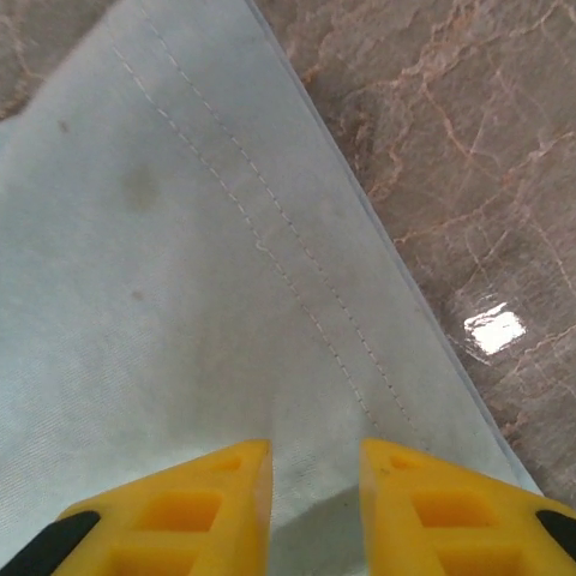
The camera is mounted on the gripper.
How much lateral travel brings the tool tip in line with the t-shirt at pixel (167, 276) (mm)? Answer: left by 31
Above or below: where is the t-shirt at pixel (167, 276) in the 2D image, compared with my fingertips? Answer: above
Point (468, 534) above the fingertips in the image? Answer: no
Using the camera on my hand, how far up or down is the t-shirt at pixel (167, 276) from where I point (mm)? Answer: up by 31
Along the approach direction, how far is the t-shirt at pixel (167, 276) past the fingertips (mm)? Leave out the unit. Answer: 20
